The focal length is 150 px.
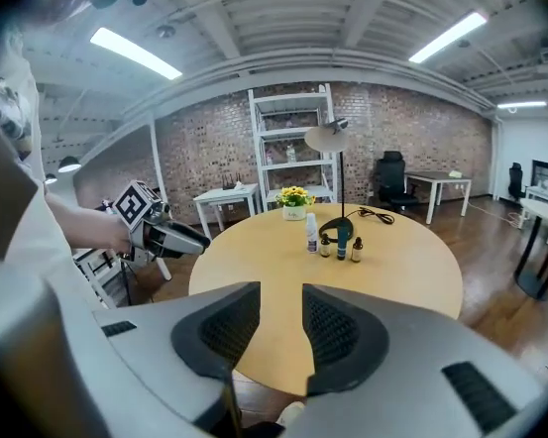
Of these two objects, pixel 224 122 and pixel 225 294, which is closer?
pixel 225 294

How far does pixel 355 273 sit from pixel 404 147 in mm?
3160

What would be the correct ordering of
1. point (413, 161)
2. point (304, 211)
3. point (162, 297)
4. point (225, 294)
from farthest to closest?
point (413, 161)
point (162, 297)
point (304, 211)
point (225, 294)

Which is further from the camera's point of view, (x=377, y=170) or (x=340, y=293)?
(x=377, y=170)

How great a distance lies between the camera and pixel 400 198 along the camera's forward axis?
174.0cm

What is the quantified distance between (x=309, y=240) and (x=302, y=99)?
1.940 meters

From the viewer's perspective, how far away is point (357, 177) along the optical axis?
236.5cm

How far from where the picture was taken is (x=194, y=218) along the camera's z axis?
2.912 meters

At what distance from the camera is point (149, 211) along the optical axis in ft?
0.775

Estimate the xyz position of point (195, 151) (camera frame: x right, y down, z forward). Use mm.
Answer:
(-1463, -1228, 2444)

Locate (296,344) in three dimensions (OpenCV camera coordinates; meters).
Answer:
(0.041, 0.246, 0.246)

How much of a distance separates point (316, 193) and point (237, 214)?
4.971ft

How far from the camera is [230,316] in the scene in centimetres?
7.8

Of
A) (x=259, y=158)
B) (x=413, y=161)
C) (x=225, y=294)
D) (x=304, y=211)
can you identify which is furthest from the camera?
(x=413, y=161)

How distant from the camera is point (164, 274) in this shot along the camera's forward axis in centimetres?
151.5

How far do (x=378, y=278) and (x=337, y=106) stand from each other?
8.947ft

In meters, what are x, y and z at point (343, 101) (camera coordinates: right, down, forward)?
(1.155, -1.975, 1.931)

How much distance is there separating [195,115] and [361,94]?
117.85 inches

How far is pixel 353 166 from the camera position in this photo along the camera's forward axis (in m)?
2.308

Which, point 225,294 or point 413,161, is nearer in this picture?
point 225,294

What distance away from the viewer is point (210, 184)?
264.1 cm

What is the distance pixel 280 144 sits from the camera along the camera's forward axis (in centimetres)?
228.0

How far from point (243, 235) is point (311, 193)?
5.137ft
